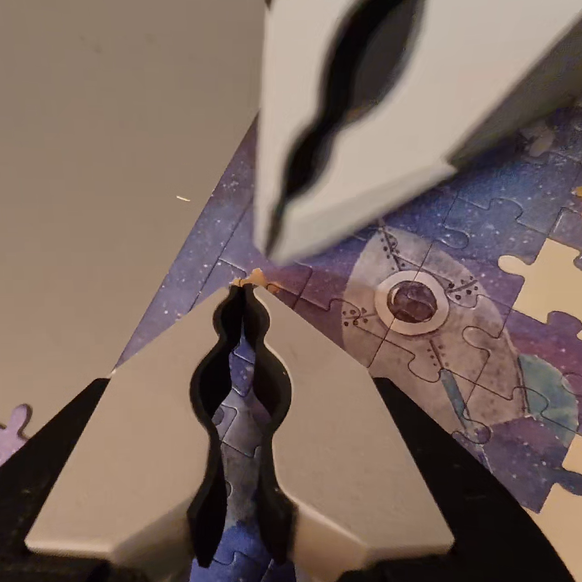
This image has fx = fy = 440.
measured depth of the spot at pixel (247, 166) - 16.6 cm
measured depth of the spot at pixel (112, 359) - 14.7 cm
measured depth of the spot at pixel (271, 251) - 14.5 cm
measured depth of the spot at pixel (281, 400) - 10.0 cm
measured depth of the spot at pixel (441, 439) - 8.3 cm
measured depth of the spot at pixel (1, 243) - 15.9 cm
